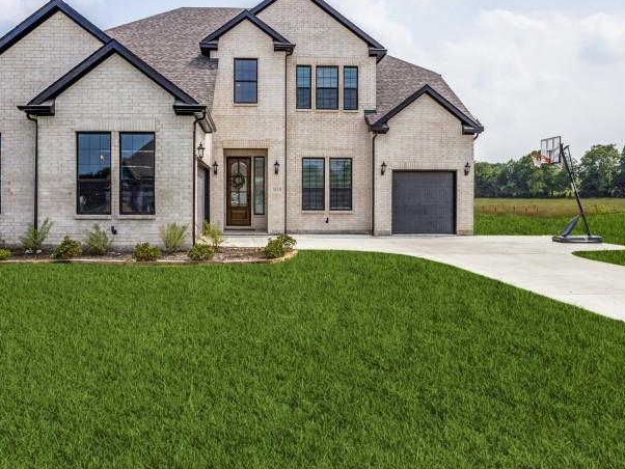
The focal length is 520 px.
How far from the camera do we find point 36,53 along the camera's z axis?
44.9 feet

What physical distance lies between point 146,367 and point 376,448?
260cm

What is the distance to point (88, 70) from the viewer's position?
1307 centimetres

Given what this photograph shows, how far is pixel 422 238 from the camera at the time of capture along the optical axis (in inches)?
777

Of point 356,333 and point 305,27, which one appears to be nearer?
point 356,333

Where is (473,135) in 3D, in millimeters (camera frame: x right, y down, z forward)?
(6325, -3955, 20592)

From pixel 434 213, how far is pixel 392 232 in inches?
74.0

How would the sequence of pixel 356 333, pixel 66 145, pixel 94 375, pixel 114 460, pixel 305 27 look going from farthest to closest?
pixel 305 27 → pixel 66 145 → pixel 356 333 → pixel 94 375 → pixel 114 460

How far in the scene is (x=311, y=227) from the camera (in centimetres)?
2045

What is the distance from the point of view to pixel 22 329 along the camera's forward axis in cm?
658

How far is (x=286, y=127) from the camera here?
64.6ft

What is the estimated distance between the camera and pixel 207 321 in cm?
710

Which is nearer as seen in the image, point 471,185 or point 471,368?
point 471,368

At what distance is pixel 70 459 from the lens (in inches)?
146

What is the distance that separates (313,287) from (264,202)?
1126 cm

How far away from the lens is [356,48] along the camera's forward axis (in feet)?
66.0

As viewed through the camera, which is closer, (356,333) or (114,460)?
(114,460)

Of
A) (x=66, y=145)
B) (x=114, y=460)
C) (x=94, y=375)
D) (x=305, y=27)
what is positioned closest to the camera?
(x=114, y=460)

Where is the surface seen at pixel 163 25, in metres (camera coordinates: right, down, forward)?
(-6.32, -8.87, 20.94)

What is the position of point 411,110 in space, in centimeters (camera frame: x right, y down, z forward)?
(384, -488, 2017)

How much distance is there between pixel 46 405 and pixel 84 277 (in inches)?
229

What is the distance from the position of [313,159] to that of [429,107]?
196 inches

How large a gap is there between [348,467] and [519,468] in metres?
1.17
